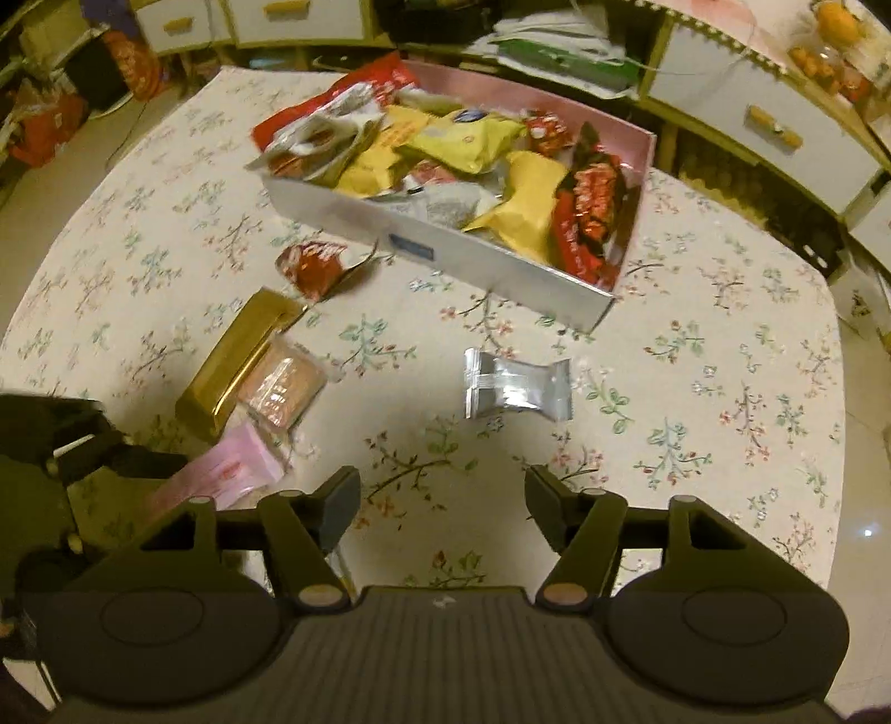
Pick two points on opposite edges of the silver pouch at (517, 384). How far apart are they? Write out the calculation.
Physical size: about 6.0 cm
Edge pixels: (464, 383), (571, 386)
Size in pixels = sqrt((571 - 464)^2 + (386 - 383)^2) = 107 px
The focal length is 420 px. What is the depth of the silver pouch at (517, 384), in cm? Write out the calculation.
Depth = focal length * physical size / size in pixels = 420 * 6.0 / 107 = 23.6 cm
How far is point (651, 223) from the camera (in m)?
0.29
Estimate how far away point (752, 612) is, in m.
0.04
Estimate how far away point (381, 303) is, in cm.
25.9
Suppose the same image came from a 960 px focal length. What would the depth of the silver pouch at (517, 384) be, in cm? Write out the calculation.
Depth = focal length * physical size / size in pixels = 960 * 6.0 / 107 = 53.8 cm
